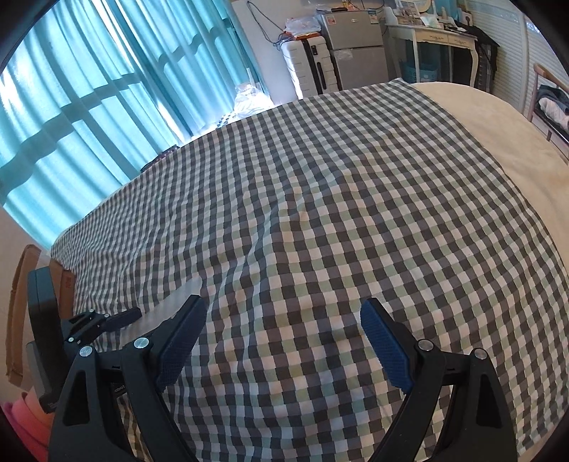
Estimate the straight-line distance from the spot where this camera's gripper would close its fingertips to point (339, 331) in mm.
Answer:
51

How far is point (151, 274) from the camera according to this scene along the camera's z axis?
0.775ft

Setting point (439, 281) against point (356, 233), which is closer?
point (439, 281)

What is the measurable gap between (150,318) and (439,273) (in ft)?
0.95

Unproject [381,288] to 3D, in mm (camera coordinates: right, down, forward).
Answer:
(74, 39, 153)

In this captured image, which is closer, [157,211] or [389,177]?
[389,177]

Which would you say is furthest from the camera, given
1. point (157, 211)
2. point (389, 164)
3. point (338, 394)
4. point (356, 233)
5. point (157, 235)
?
point (157, 211)

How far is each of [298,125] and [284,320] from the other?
0.27 metres

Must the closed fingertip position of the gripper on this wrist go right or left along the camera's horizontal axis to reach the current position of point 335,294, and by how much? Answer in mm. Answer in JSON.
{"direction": "right", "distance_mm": 37}

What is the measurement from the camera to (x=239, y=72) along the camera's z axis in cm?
142.7

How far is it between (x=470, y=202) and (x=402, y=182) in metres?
0.08

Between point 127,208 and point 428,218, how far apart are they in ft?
1.54

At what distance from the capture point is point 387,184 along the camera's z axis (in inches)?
7.79

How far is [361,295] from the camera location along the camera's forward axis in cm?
15.5

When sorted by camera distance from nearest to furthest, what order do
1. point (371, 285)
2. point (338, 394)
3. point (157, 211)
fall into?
1. point (338, 394)
2. point (371, 285)
3. point (157, 211)

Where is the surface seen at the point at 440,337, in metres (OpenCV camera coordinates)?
(0.113, 0.072, 0.117)

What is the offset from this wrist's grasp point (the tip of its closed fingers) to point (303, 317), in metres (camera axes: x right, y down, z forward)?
(0.013, 0.021, 0.023)

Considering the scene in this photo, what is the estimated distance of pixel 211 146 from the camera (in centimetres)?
32.9

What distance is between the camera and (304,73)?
1136 mm

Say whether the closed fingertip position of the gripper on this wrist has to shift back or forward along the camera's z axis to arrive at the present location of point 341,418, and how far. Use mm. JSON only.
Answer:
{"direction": "back", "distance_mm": 20}

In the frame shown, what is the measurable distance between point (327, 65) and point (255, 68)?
2.131ft

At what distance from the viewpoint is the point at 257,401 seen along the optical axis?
129mm

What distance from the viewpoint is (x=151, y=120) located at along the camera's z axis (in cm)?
136.9

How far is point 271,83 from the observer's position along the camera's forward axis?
1.50 metres

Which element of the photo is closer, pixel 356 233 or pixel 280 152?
pixel 356 233

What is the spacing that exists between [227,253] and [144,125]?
1.75m

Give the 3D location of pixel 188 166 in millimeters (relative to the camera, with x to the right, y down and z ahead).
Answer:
(-158, -120, 326)
